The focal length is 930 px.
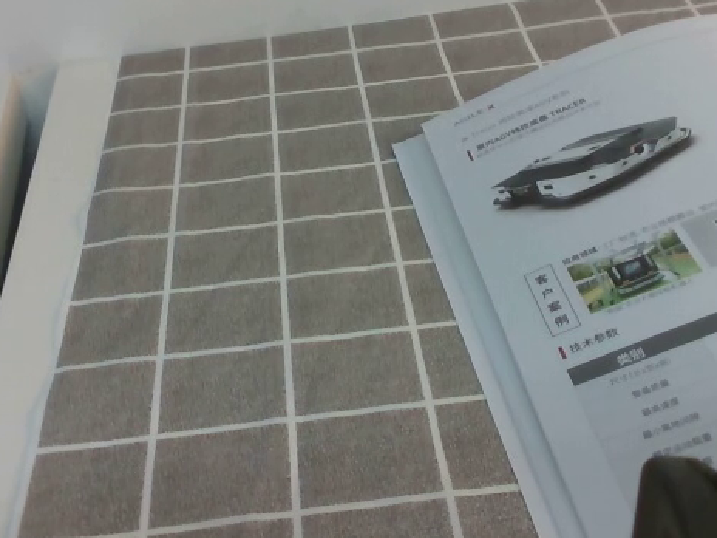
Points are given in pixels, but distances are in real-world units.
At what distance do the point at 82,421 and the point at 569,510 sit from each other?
0.178 metres

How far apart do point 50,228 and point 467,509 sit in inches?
10.06

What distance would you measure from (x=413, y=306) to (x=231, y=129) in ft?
0.604

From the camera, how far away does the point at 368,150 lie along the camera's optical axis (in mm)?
480

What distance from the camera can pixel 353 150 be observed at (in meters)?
0.481

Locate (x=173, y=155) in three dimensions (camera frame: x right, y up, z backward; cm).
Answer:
(-9.8, 6.0, -49.4)

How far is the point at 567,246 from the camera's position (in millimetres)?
382

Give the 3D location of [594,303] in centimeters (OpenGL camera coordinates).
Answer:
(8.9, -1.3, -35.5)

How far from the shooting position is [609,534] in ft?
0.938

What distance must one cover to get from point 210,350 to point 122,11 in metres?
0.293

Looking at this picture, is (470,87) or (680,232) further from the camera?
(470,87)

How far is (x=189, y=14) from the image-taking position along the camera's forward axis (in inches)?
22.95

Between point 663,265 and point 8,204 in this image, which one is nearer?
point 663,265

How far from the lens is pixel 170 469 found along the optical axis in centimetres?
32.4

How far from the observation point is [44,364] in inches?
14.70

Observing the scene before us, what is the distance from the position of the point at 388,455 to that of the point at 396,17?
0.365 metres

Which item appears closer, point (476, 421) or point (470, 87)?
point (476, 421)

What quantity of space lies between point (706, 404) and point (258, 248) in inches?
7.95

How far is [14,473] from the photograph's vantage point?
0.329 meters

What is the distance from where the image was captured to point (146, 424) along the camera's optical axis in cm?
34.2

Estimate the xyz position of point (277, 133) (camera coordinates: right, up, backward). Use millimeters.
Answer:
(-44, 73, -502)
